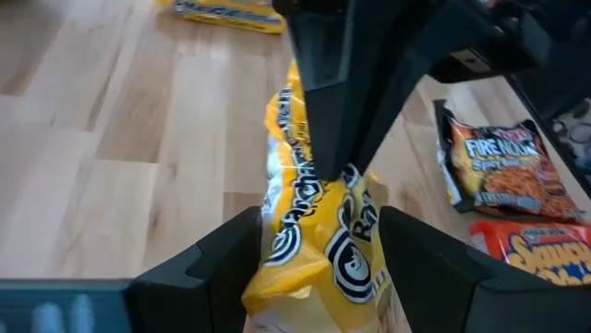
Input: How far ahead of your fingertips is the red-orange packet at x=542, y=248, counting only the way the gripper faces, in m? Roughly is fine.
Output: 0.09m
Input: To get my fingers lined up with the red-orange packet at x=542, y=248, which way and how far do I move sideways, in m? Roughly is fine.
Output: 0.17m right
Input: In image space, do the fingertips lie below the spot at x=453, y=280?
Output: no
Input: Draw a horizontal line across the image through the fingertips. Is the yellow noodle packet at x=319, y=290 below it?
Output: yes
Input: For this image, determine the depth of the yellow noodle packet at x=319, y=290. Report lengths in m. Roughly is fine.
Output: 0.09m
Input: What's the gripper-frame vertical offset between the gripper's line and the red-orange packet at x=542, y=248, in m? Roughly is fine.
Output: 0.08m down
